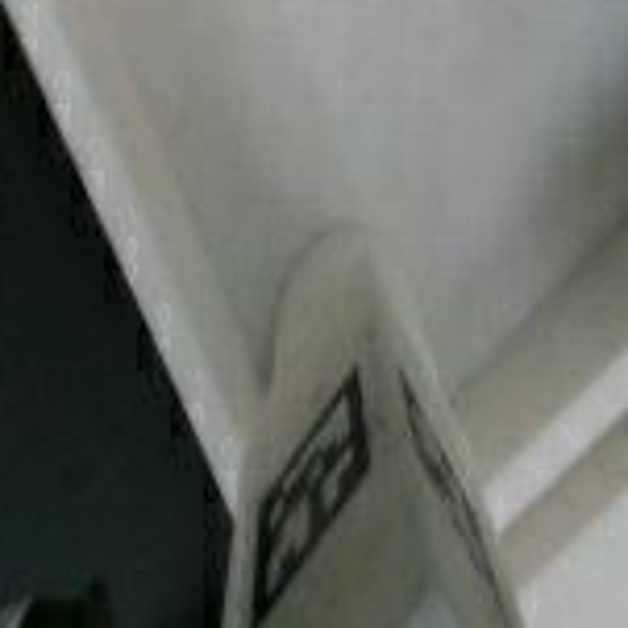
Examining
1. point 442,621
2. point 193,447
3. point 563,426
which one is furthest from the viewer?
point 193,447

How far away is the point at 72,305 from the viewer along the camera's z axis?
0.152 meters

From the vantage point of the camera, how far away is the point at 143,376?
6.11 inches

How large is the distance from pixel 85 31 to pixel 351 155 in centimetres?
5.5

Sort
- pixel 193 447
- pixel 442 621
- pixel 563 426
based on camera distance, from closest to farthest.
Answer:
pixel 442 621 < pixel 563 426 < pixel 193 447

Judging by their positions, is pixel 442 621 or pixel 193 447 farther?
pixel 193 447

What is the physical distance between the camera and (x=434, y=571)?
0.062m

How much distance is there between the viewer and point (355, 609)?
0.225ft

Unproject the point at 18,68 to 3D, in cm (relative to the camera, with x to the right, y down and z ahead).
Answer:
(-6.2, -2.9, 14.2)

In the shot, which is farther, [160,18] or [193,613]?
[193,613]

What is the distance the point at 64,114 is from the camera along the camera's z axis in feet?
0.380

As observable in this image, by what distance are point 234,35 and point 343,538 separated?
0.080m

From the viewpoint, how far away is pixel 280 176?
14.5 centimetres

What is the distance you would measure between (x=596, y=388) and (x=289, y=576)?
73 mm

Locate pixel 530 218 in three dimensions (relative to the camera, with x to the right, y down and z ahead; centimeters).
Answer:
(4.9, -1.2, 14.7)

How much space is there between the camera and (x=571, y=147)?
0.473 feet

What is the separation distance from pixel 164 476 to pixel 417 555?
0.106 metres

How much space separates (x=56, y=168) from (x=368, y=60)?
6.9cm

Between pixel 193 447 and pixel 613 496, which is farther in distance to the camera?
pixel 193 447

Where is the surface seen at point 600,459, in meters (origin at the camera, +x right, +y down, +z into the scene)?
(0.058, 0.017, 0.131)

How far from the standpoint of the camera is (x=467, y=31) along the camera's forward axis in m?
0.139

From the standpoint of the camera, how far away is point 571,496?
0.132 m

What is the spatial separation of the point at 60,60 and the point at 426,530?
0.267 feet
